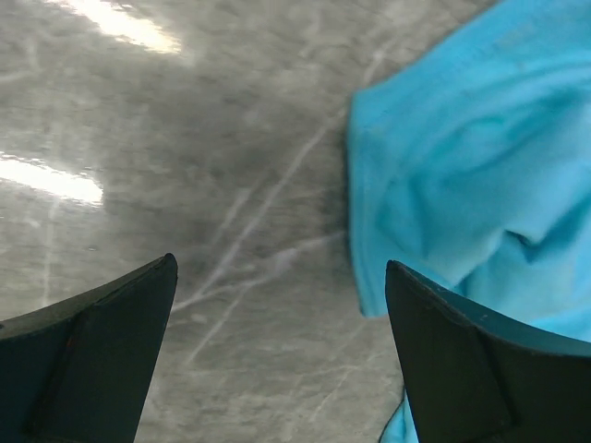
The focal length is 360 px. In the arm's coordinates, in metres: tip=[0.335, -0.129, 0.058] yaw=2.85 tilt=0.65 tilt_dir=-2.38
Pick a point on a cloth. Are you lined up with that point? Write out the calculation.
Cloth: at (468, 148)
Where the gripper would land if it went straight down: (253, 230)
Error right in the image ≈ 0.112 m
Error up in the image ≈ 0.042 m
Image right, in the arm's axes = (cos(yaw), sin(yaw)) = (cos(2.85), sin(2.85)) = (-0.958, 0.287)
Image up, in the arm's axes = (-sin(yaw), cos(yaw)) = (-0.287, -0.958)
Move = error right · image right + error up · image up = 0.112 · (-0.958, 0.287) + 0.042 · (-0.287, -0.958) = (-0.119, -0.008) m
New position = tip + move = (0.335, -0.129) + (-0.119, -0.008) = (0.216, -0.137) m
Length of the move = √((-0.119)² + (-0.008)²) = 0.119 m
Lined up (within 0.02 m)? 0.119 ≥ 0.02, so no
